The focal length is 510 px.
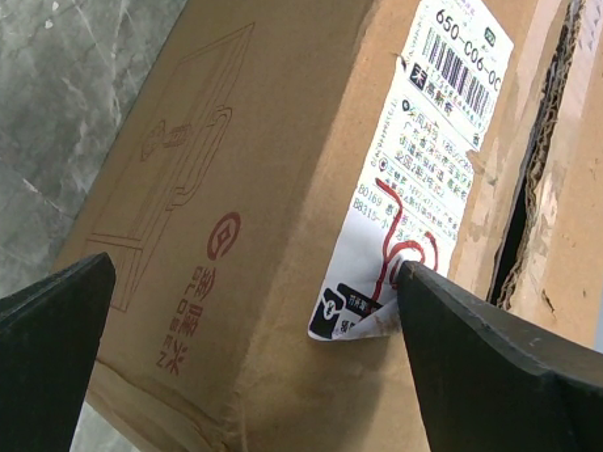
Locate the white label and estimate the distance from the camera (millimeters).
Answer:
[431,142], 159 millimeters

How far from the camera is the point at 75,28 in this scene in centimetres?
26.3

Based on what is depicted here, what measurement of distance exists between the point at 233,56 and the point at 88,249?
4.18 inches

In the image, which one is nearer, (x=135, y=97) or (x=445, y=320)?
(x=445, y=320)

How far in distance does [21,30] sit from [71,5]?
31mm

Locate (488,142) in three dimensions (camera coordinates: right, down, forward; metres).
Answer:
(0.064, -0.029, 0.178)

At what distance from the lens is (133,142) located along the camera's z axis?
0.248 meters

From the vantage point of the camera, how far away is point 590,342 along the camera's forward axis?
0.231 meters

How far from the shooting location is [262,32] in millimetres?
191

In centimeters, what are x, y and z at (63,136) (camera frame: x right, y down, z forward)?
(-12.6, -4.7, 26.2)

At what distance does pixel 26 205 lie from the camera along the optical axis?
252mm

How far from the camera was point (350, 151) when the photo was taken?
137mm

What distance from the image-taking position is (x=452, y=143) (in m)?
0.166

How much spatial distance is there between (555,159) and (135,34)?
0.226 meters

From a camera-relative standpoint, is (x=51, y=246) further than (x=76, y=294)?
Yes

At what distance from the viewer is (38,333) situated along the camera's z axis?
0.102m

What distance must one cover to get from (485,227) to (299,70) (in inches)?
3.24

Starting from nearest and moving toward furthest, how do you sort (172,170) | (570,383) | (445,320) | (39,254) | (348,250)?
(570,383) → (445,320) → (348,250) → (172,170) → (39,254)
